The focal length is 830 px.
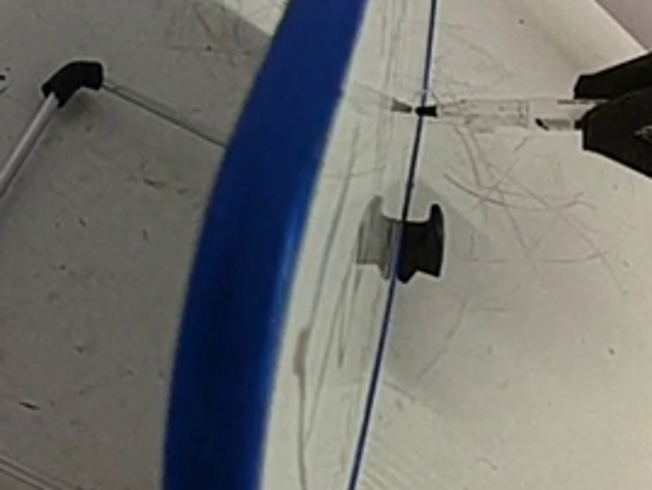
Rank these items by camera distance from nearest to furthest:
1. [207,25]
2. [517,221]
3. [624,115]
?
1. [624,115]
2. [207,25]
3. [517,221]

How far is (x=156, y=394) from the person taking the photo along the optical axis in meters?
0.261

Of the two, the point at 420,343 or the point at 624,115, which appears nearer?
the point at 624,115

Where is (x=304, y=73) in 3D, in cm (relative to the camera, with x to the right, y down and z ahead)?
(-0.1, -1.2, 5.6)

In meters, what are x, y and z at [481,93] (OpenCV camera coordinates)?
(0.091, -0.087, 0.470)

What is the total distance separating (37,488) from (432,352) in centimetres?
17.5

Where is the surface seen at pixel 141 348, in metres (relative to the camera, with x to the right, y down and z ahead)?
(-0.060, 0.034, 0.267)

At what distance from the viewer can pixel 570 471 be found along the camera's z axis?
1.153ft

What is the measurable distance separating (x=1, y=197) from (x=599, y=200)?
14.00 inches

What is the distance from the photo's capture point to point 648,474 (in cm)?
38.1

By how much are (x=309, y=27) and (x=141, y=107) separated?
27.2cm

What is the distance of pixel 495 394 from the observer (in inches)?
13.74

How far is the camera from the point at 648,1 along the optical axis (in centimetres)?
67.3

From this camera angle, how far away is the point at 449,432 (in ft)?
1.058

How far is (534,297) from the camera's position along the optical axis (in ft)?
1.306

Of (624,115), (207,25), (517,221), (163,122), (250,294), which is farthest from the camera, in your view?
(517,221)

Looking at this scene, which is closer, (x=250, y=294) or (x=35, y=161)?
(x=250, y=294)

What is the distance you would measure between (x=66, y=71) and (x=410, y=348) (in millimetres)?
176

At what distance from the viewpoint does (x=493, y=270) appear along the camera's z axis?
390mm

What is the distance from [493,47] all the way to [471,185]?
13.8cm

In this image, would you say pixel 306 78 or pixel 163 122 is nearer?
pixel 306 78

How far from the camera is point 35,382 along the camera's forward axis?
9.41 inches

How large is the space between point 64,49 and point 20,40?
0.061 feet
